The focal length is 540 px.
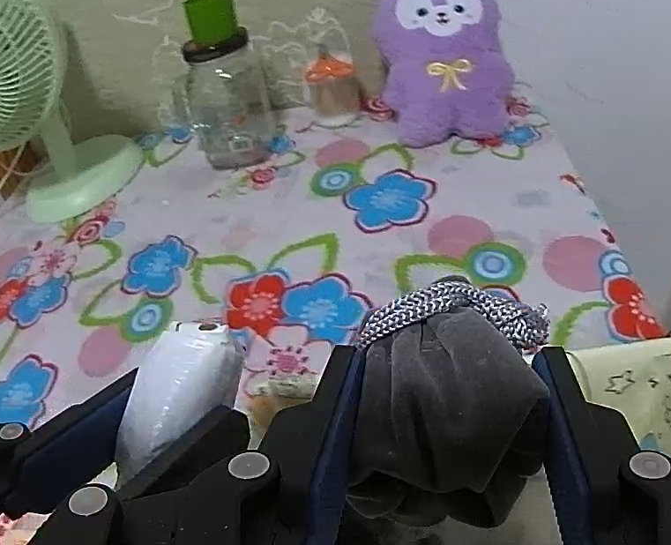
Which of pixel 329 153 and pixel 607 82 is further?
pixel 607 82

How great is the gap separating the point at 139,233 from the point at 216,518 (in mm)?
497

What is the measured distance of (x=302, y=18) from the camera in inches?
23.97

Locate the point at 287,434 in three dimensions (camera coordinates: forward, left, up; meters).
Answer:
(0.094, 0.009, -0.029)

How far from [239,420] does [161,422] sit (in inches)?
0.82

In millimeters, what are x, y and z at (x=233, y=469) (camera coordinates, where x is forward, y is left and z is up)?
(83, 17, -32)

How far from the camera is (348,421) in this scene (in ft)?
0.338

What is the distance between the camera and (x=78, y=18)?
0.606 meters

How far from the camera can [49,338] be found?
1.437ft

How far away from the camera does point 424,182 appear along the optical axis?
0.498 m

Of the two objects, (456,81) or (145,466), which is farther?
(456,81)

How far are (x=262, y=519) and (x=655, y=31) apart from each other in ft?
2.444

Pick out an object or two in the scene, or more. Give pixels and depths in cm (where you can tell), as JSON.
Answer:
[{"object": "braided cord", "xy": [421, 306]}, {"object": "grey garment", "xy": [451, 414], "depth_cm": 10.0}]

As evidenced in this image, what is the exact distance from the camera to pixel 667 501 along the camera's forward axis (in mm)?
63

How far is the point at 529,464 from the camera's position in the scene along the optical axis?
0.098 meters

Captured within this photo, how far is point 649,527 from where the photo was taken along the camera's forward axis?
0.064 m

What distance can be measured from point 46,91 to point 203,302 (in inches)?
11.02

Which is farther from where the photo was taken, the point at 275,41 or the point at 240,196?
the point at 275,41
